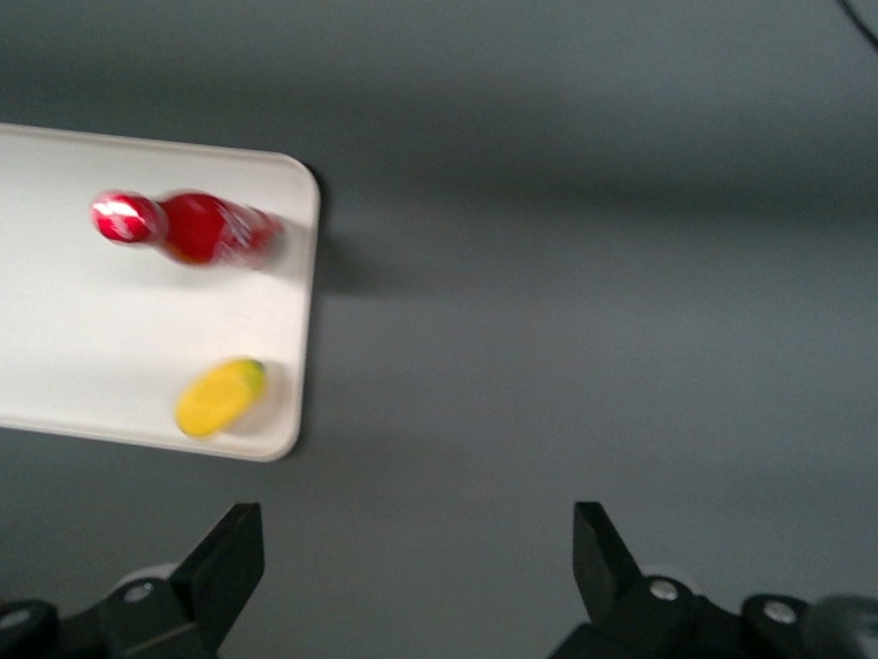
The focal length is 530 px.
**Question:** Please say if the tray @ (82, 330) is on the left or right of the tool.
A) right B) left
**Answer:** B

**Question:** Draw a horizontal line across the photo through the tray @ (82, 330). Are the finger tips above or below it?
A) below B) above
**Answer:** A

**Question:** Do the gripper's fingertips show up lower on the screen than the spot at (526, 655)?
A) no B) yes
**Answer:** A

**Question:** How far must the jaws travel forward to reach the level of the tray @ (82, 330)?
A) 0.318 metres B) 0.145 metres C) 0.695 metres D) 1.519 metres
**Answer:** A

